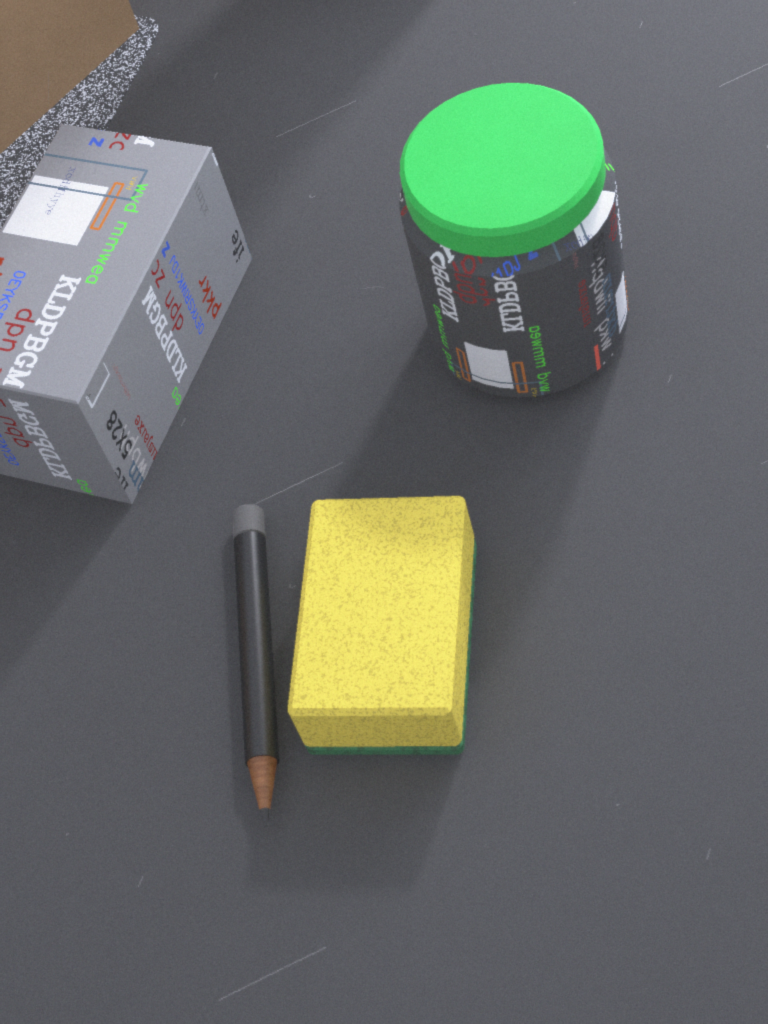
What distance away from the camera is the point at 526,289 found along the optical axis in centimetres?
65.5

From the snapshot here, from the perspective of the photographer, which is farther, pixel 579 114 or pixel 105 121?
pixel 105 121

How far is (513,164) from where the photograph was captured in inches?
25.53

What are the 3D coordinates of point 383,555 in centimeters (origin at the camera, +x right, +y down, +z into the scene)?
(0.0, 1.5, 64.9)

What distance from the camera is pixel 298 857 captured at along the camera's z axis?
630 mm

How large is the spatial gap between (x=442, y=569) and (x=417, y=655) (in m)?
0.03

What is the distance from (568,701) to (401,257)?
0.720 ft

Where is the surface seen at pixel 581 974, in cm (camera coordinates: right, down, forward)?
(6.4, 14.9, 59.1)

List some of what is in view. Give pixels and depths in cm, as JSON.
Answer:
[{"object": "sponge", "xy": [385, 627], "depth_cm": 63.3}, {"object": "jar", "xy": [515, 238], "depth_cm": 63.6}]

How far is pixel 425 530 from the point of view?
65.1cm

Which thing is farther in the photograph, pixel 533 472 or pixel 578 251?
pixel 533 472

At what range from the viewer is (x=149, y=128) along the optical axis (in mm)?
833

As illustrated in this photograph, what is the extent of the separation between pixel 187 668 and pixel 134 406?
105 millimetres

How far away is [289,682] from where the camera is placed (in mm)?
667

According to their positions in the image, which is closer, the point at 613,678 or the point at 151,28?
the point at 613,678

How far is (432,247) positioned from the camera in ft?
2.16

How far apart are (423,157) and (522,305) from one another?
6.4 cm

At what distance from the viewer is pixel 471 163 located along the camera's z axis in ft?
2.14
